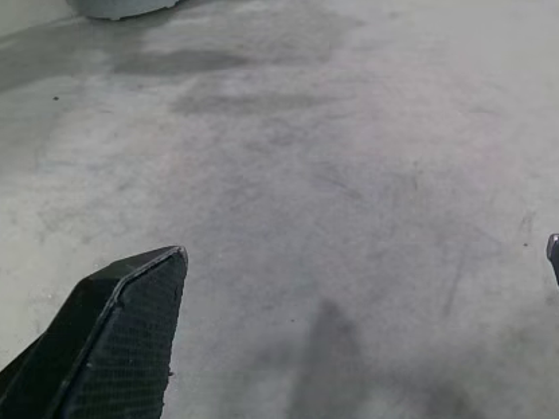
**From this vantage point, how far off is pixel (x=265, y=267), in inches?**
Depth: 7.3 in.

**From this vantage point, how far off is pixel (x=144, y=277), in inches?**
Depth: 3.3 in.

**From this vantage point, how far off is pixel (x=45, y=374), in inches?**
Depth: 2.5 in.

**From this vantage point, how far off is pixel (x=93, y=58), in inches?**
Depth: 12.1 in.

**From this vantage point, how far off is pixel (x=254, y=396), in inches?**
Depth: 6.0 in.

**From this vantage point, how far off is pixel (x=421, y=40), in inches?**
Depth: 10.8 in.

